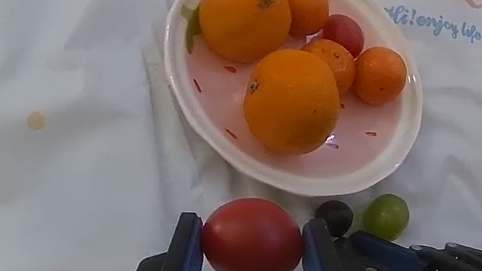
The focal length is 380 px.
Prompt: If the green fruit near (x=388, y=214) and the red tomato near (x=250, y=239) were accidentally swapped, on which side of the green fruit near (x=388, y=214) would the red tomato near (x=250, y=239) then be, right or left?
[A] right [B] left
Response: [A]

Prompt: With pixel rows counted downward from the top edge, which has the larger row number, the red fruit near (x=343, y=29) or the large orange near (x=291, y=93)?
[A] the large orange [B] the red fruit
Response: [A]

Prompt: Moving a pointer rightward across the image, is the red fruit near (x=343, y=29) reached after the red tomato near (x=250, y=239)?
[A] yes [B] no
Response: [A]

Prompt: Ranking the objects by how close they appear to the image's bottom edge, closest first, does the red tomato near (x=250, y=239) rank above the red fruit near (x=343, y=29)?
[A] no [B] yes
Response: [B]

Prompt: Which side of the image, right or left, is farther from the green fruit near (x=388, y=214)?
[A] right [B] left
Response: [B]

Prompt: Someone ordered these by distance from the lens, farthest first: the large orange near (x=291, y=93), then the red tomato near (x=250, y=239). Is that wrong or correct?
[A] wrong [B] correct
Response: [B]

